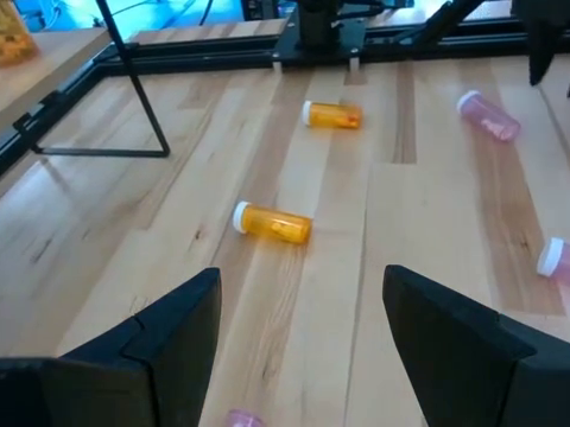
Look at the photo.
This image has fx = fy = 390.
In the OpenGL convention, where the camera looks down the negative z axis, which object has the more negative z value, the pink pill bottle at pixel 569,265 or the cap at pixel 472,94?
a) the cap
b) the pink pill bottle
a) the cap
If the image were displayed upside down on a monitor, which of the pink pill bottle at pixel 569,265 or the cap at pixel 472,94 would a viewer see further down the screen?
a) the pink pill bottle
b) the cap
b) the cap
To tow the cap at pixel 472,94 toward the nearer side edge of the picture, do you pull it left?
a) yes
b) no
b) no
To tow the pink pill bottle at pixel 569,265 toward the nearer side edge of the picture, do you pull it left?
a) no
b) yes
a) no
